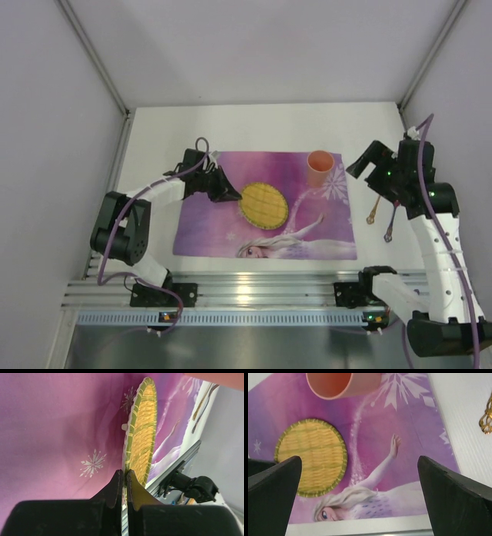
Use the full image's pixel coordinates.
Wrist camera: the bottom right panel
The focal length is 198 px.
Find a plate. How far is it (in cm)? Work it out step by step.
Location: (311, 457)
Endpoints: (293, 424), (334, 488)
Apparent size = √((334 - 293)² + (488 - 424)²) = 76 px
Physical size ≈ 18.3 cm
Distance from the camera = focal length · physical size / apparent size = 198 · 18.3 / 76 = 47.7 cm
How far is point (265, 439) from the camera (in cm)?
56.3
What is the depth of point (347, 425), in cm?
42.6
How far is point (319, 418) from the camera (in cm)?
45.8
